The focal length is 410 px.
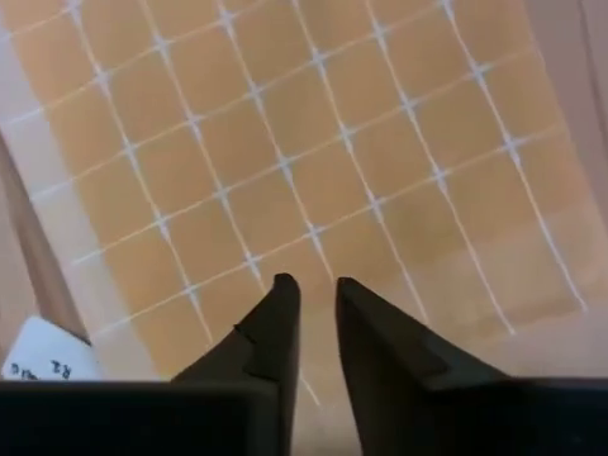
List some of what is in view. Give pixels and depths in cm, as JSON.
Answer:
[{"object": "white tag", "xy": [47, 355], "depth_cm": 19.0}, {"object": "towel", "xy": [293, 151], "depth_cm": 18.7}]

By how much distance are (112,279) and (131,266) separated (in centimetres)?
1.1

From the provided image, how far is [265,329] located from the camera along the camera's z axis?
7.5 centimetres

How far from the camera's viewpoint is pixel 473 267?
193 millimetres

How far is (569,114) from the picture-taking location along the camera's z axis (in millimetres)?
189

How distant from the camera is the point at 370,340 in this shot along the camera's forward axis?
76 mm

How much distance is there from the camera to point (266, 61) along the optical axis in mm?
184

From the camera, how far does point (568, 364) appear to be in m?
0.197

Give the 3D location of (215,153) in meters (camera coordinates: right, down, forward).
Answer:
(-0.040, -0.034, 0.186)

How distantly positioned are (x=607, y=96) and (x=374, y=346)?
18.7 centimetres

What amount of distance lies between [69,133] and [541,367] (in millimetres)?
245

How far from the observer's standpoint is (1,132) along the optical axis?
18.3 cm

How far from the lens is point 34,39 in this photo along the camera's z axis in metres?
0.181

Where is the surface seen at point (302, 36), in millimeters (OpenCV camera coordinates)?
(-1, -86, 184)

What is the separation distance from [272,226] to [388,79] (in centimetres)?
8.4
